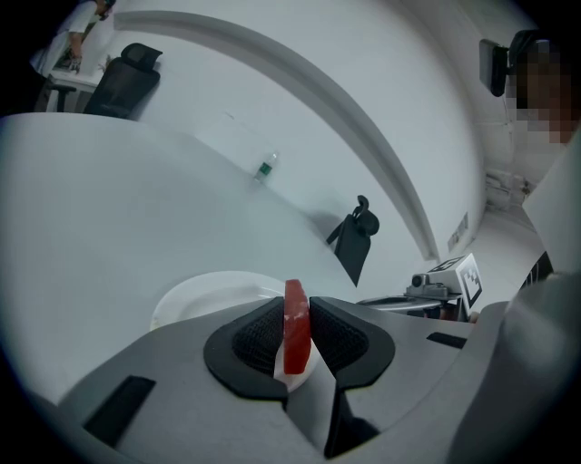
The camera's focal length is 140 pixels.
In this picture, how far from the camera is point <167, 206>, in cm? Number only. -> 15
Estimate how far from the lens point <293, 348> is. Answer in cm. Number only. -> 8
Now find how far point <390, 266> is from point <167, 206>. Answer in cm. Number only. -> 180
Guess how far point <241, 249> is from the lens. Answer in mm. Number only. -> 200
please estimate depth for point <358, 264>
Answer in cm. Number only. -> 84
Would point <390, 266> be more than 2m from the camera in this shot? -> nope
